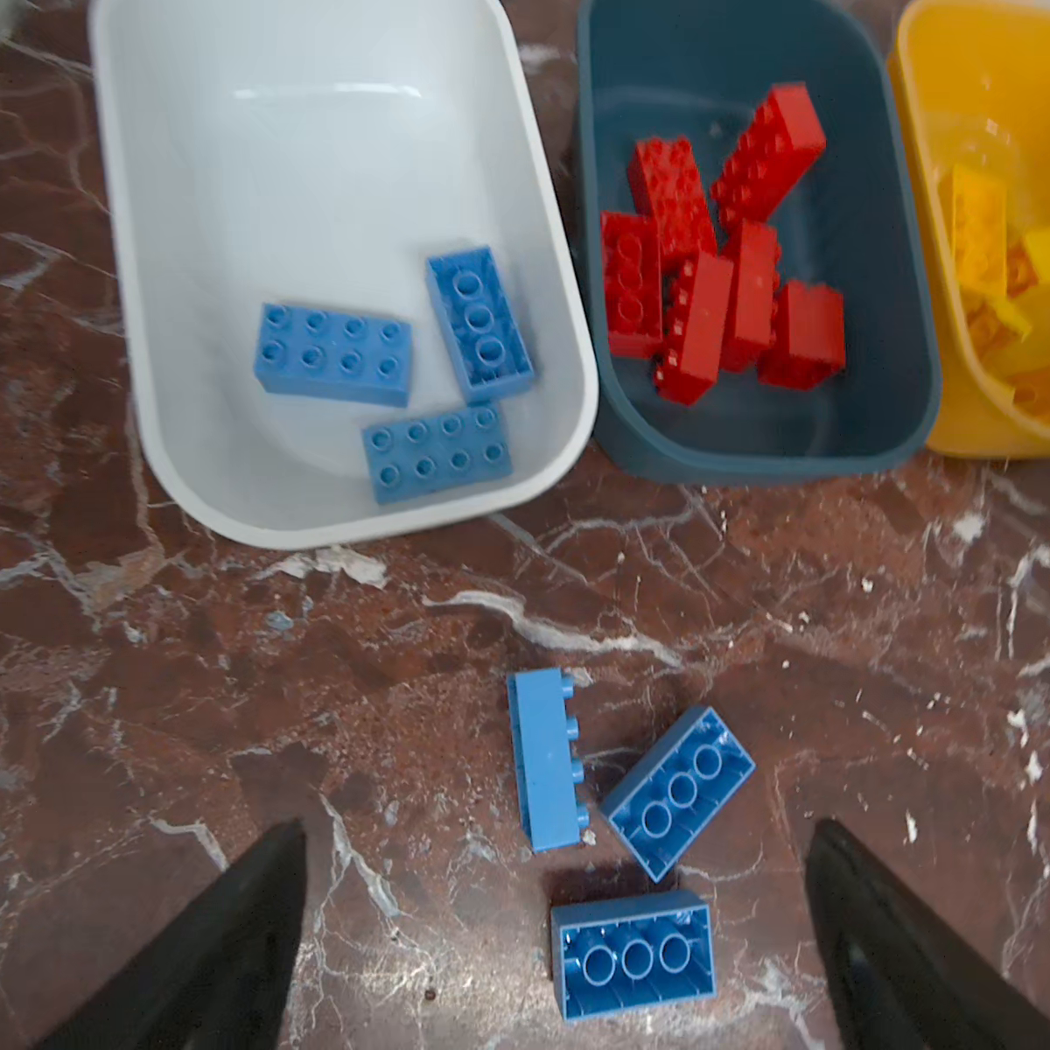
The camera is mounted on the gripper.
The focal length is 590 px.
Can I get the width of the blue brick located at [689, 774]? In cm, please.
3.8 cm
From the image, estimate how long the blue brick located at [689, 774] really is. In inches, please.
2.6 in
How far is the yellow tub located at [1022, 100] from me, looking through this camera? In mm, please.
375 mm
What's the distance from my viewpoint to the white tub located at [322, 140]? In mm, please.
297 mm
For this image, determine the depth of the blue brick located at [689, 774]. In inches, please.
10.0 in
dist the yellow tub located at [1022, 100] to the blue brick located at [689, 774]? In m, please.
0.446 m
